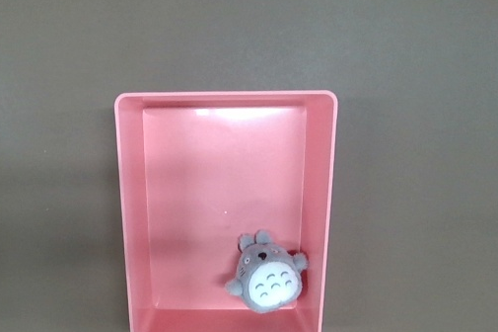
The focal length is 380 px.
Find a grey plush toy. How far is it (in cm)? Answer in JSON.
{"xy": [267, 281], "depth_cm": 49.3}
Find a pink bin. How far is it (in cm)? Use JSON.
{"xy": [219, 166], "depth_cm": 52.4}
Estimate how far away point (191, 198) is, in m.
0.537
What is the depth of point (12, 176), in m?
0.534
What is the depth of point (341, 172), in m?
0.521
